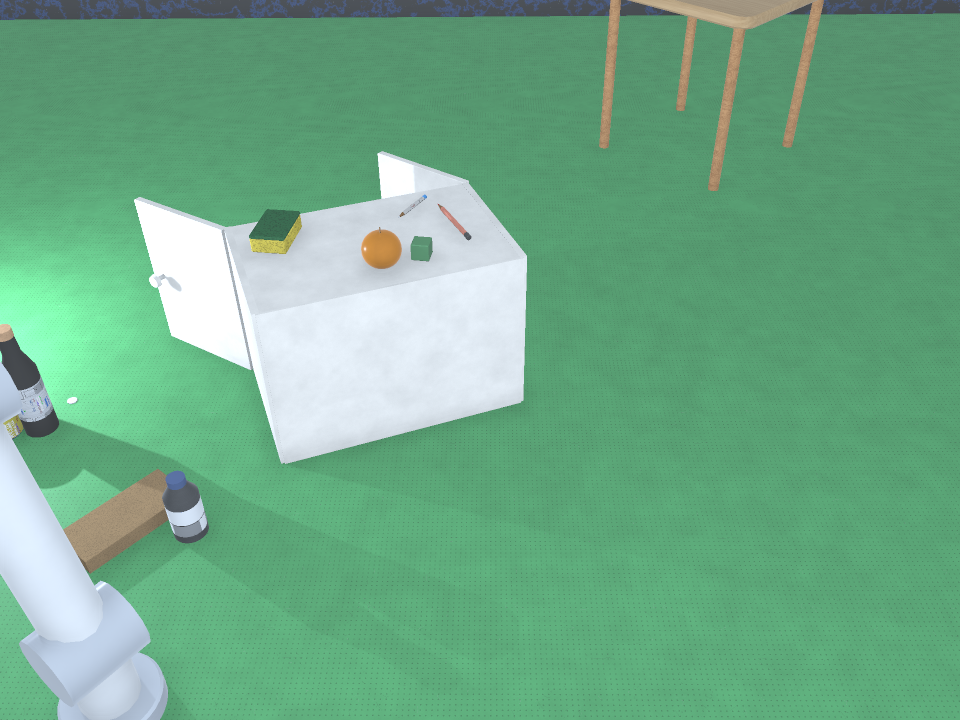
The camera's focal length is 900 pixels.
* **camera-to-cube near x=421, y=248 distance:** 1.53 m.
* **lens-to-bottle near x=29, y=387 distance:** 1.63 m.
* **the cube near x=421, y=248 / the box near x=119, y=522 distance:** 0.68 m.
* **distance from camera to the surface at x=413, y=344:** 1.58 m.
* **the box near x=119, y=522 distance from lens:** 1.49 m.
* **the surface at x=292, y=423 depth estimate:** 1.58 m.
* **the surface at x=97, y=562 depth value:** 1.44 m.
